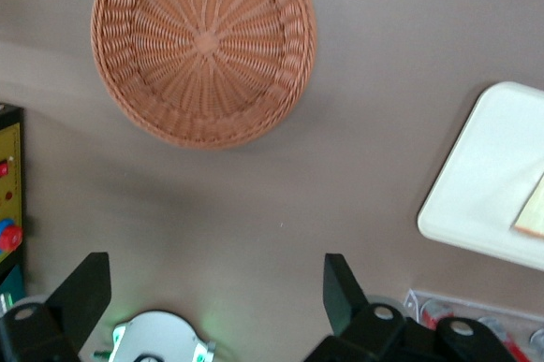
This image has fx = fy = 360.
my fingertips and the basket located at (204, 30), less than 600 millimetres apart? Yes.
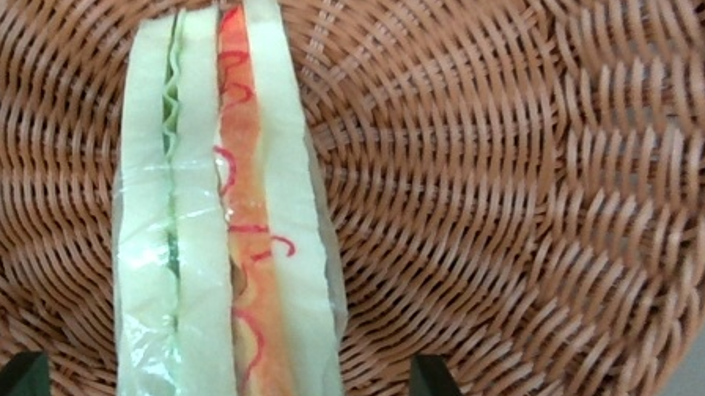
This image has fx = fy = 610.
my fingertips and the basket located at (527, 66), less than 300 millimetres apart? Yes.
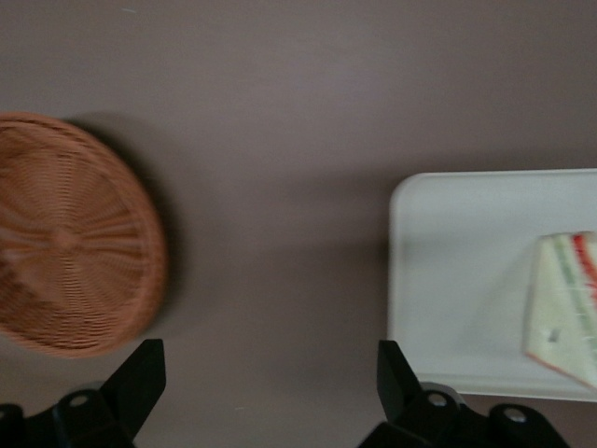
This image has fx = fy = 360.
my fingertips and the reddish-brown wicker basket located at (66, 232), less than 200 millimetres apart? No.
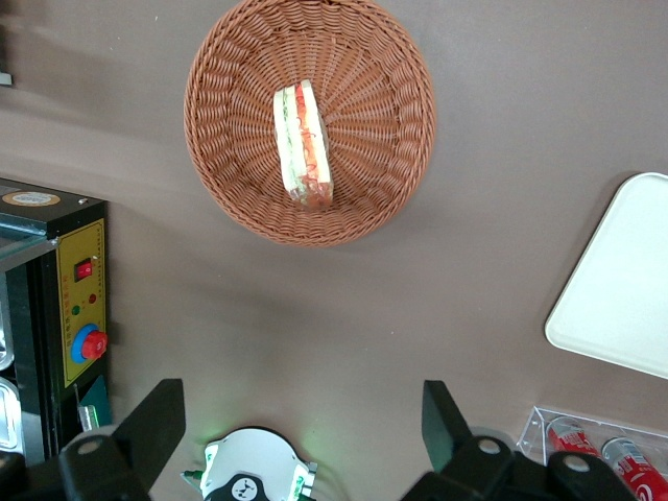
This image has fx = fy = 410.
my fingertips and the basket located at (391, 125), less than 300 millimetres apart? No.
